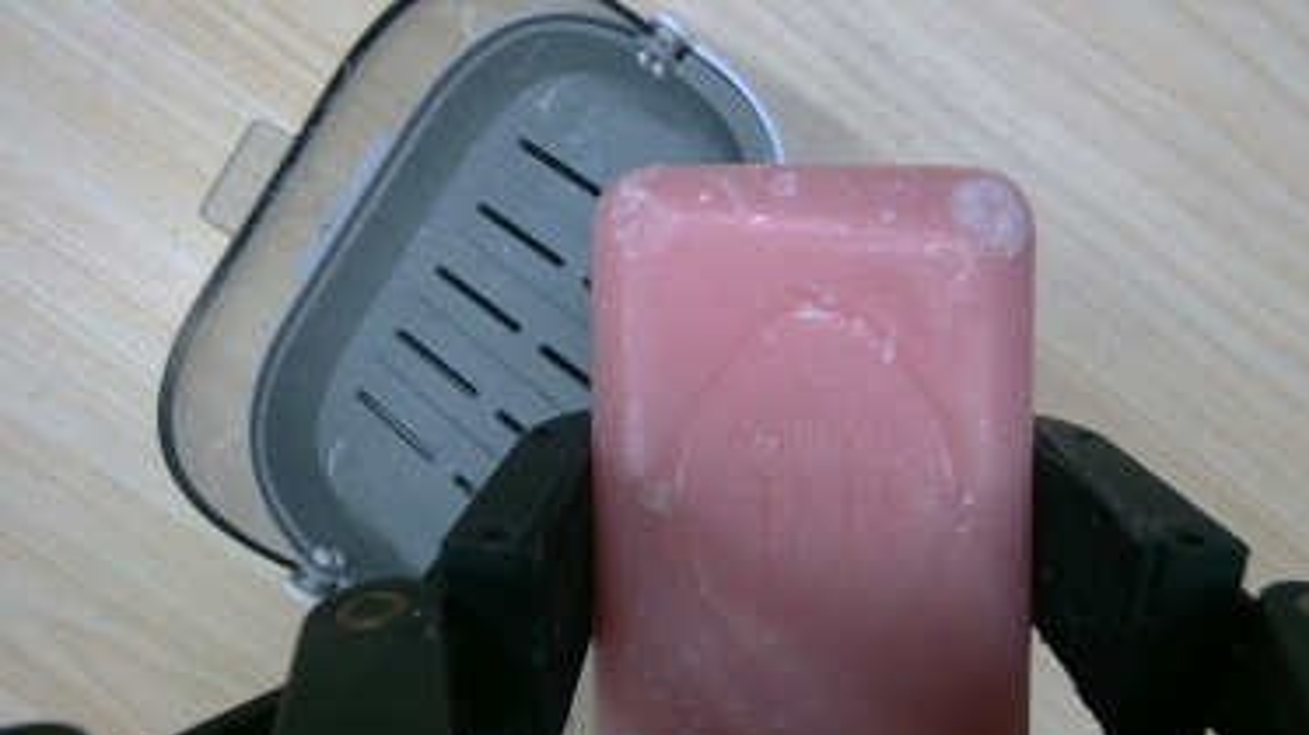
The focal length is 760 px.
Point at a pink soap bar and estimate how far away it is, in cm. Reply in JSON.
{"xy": [810, 292], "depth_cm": 8.2}
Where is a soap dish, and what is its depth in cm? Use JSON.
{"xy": [383, 344], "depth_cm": 16.5}
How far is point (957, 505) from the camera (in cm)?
8.4
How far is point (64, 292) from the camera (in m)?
0.192
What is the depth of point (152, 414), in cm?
19.6
